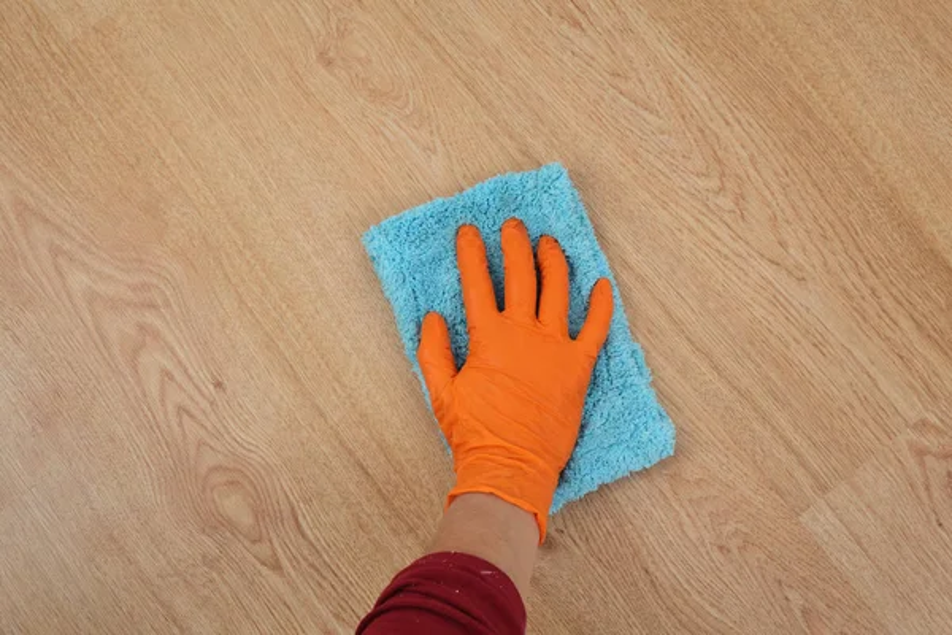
the orange rubber glove distance from viewpoint - 31.8 inches
the spot at pixel (730, 508) camera distance - 32.8 inches
the blue microfiber cloth distance from viewpoint - 33.4 inches
